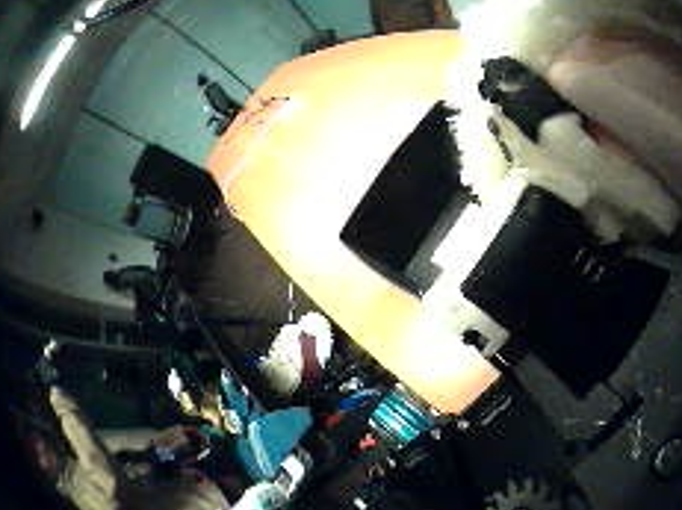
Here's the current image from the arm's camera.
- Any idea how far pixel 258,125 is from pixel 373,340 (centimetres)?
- 148.8 centimetres
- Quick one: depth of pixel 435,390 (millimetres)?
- 412 millimetres
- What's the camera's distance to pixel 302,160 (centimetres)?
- 90.6 centimetres
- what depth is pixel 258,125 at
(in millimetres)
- 1344 millimetres
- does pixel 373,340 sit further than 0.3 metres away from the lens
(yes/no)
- Yes
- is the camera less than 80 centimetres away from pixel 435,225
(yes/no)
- Yes
